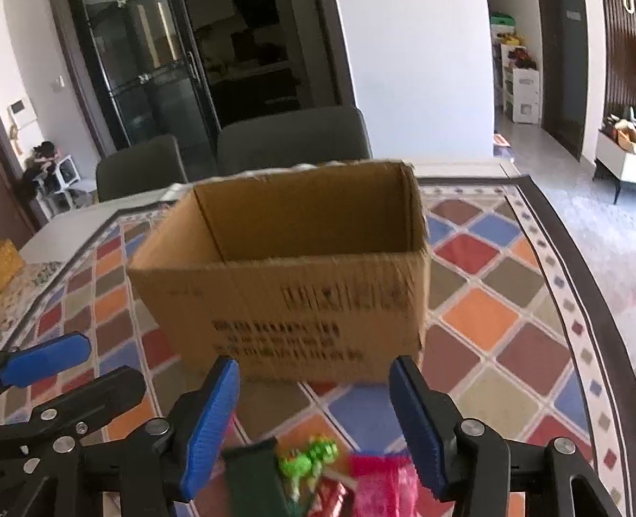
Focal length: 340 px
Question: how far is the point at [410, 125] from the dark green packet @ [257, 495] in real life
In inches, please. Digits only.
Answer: 55.3

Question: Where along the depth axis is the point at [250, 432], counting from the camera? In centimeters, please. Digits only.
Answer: 26.8

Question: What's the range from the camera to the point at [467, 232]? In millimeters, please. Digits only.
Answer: 434

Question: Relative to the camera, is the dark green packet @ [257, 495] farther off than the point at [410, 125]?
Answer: No.

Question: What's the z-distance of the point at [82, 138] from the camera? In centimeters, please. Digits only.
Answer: 162.2

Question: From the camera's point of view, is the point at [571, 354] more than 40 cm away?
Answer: No.

